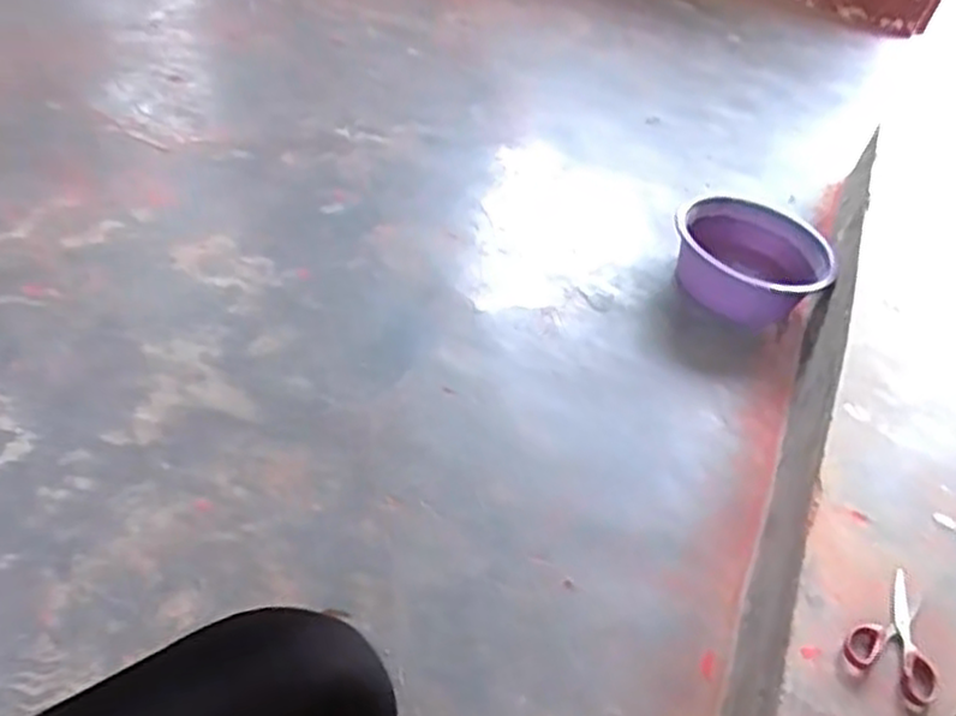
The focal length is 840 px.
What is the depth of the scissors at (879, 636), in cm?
82.7
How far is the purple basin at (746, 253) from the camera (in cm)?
149.7
